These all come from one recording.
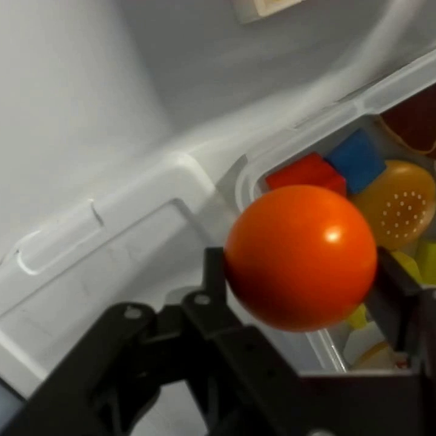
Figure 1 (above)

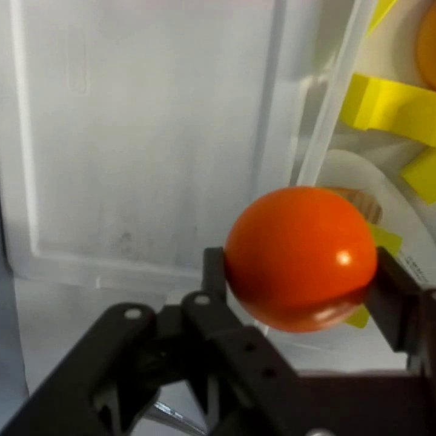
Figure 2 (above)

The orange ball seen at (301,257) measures 5.0 cm across.
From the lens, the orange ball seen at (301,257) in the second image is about 13.9 cm away.
